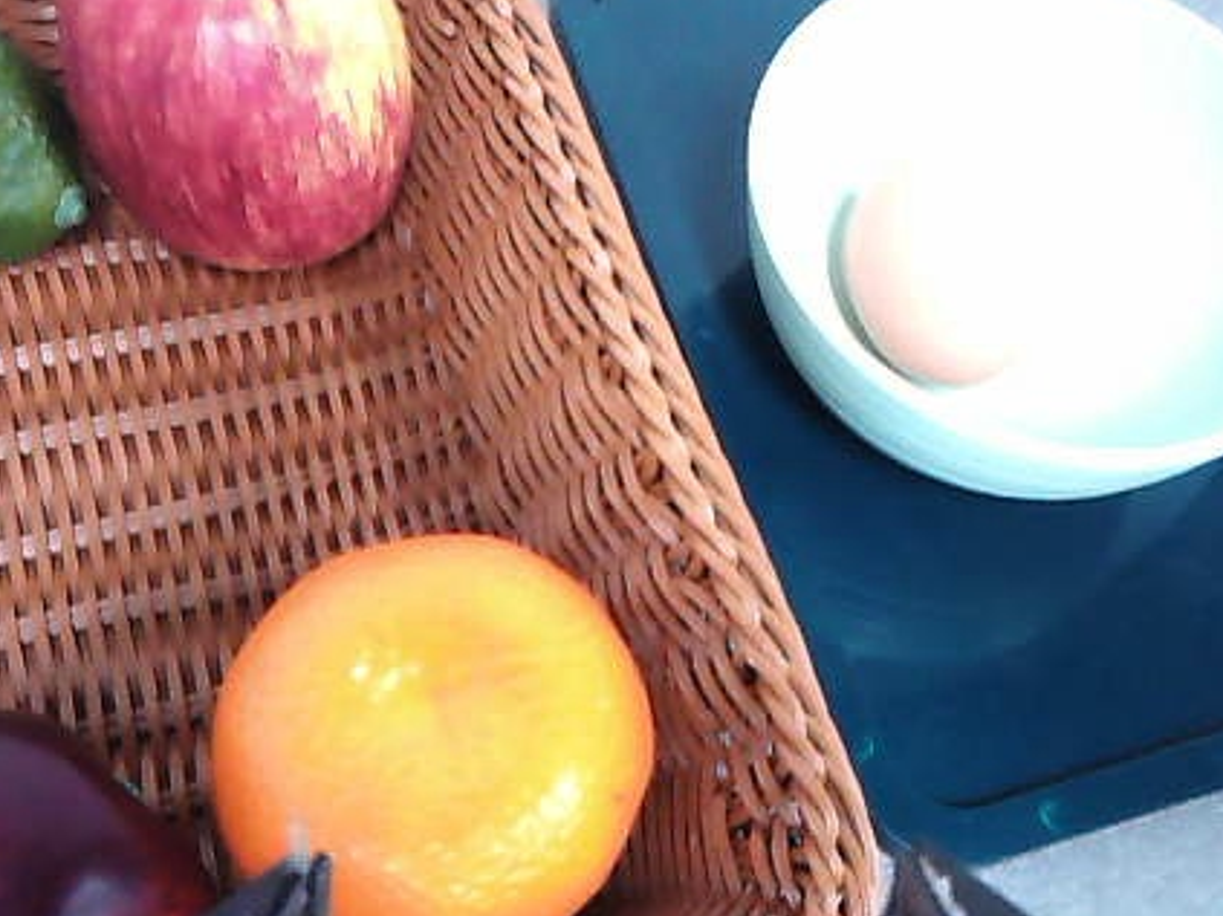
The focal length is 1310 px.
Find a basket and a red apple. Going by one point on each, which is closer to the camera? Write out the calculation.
Basket: pixel (30, 486), depth ≈ 28.5 cm
Red apple: pixel (229, 24), depth ≈ 25.1 cm
Compare the depths: 25.1 < 28.5
Closer: red apple
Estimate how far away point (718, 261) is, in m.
0.35
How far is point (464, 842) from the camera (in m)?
0.21
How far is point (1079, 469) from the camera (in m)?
0.27
